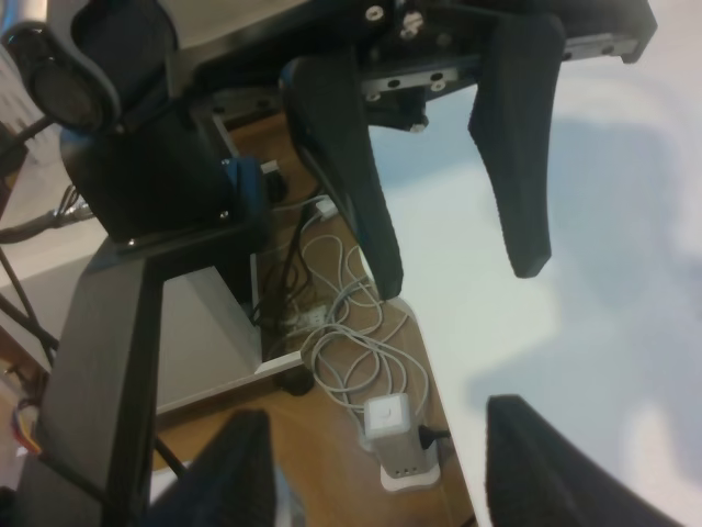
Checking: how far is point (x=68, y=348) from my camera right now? 0.38 meters.
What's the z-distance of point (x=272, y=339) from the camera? 1.18 meters.
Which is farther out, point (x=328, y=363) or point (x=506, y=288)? Point (x=328, y=363).
